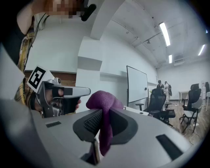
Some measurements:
[INFO] depth at the purple cloth at (101, 101): 0.10 meters
[INFO] d_depth(the spot at pixel (145, 78), the spot at pixel (95, 76)): 0.70 meters
[INFO] camera depth of the spot at pixel (143, 96): 1.40 meters
[INFO] distance the spot at pixel (118, 44) to the purple cloth at (101, 101): 1.93 meters
[INFO] the spot at pixel (118, 44) z distance from camera: 1.41 meters
